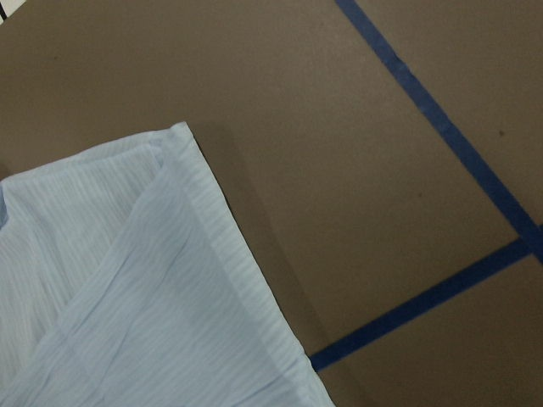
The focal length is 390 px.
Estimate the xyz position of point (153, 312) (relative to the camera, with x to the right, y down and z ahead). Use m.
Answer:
(-0.083, 0.077, 0.272)

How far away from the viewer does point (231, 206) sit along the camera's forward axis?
26.9 centimetres

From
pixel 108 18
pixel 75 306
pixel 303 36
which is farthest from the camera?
pixel 108 18

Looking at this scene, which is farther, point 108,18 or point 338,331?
point 108,18

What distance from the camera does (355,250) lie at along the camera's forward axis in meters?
0.237

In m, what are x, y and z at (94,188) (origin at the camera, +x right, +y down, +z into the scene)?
(-0.139, -0.011, 0.307)

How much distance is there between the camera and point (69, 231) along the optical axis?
0.310 m

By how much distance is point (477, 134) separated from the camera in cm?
22.5

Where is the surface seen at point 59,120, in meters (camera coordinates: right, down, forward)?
(-0.181, -0.069, 0.333)

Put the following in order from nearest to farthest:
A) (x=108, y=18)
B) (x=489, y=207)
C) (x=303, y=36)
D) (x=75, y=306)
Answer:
(x=489, y=207)
(x=303, y=36)
(x=75, y=306)
(x=108, y=18)

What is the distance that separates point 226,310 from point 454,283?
13.5 cm

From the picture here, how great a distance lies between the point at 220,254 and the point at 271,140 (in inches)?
3.31

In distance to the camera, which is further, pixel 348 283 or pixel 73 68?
pixel 73 68

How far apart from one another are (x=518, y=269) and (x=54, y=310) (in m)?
0.316

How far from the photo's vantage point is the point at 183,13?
30.8 centimetres

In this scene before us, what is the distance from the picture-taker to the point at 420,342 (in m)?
0.218

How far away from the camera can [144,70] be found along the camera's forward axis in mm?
311

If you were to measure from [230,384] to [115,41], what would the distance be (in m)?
0.280

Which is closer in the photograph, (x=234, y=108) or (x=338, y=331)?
(x=338, y=331)

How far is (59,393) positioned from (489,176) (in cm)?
32.5

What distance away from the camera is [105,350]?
280mm

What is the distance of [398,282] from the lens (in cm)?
22.7

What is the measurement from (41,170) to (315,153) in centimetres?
23.5
